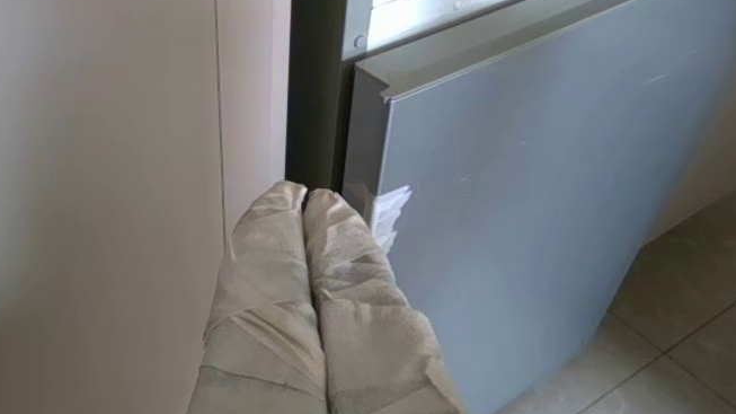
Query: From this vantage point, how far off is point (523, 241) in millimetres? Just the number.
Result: 879
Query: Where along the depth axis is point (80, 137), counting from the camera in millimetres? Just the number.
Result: 480
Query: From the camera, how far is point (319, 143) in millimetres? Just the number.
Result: 641
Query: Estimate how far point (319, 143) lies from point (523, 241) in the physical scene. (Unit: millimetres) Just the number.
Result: 334
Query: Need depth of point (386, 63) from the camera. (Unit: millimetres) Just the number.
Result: 595
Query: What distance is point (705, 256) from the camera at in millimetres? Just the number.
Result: 1598
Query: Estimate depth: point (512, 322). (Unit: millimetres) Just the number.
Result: 1013
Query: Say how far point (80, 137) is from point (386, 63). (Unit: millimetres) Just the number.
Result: 244
